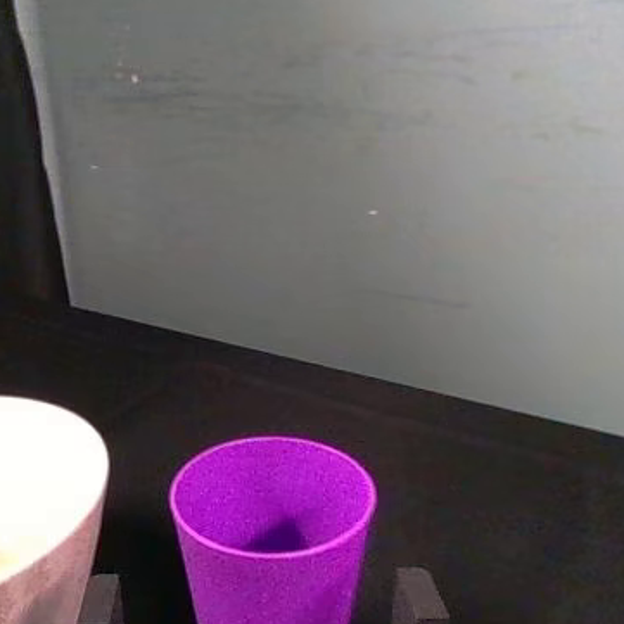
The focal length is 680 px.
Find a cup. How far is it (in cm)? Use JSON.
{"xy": [272, 514], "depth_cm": 24.9}
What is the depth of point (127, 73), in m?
0.838
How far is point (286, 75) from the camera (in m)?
0.723
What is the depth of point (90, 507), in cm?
21.9
